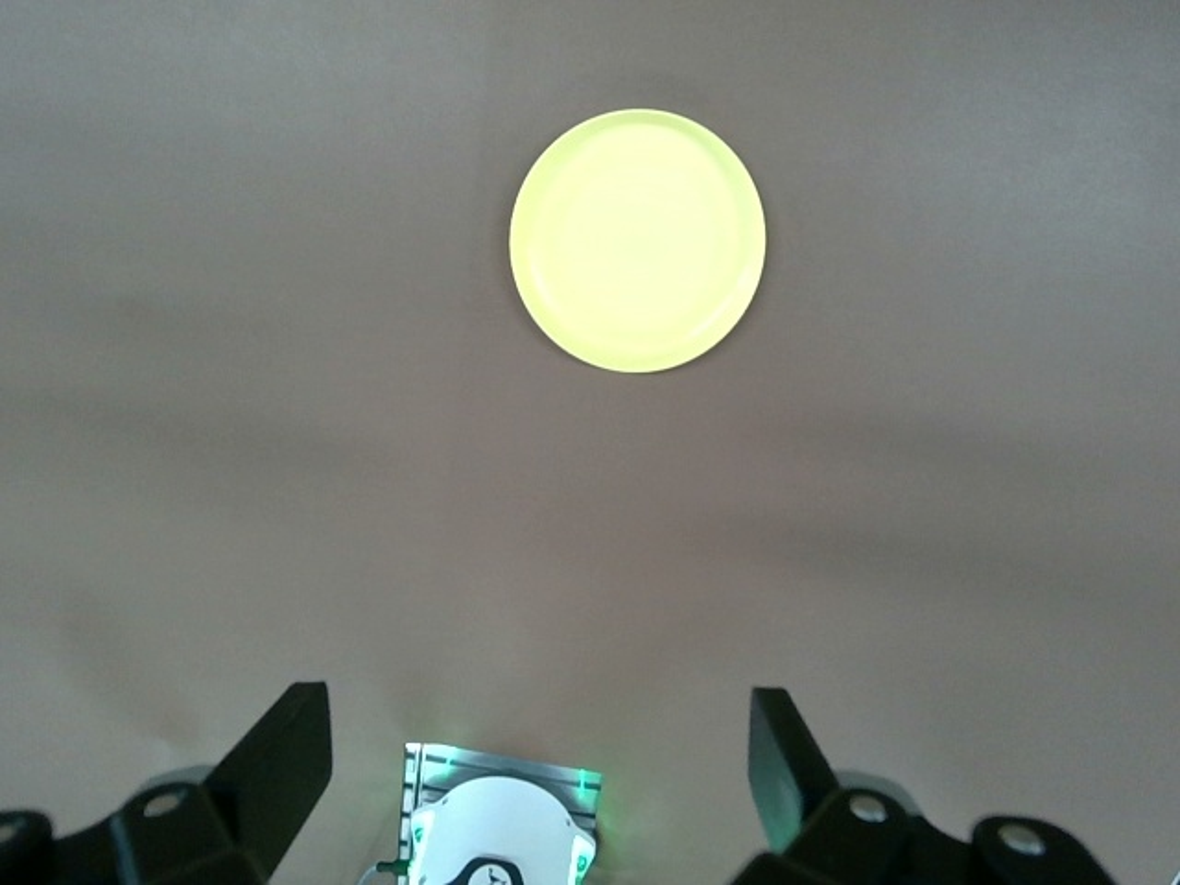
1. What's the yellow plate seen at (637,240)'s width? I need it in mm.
The yellow plate seen at (637,240): about 186 mm.
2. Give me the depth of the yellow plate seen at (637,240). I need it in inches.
20.8 in.
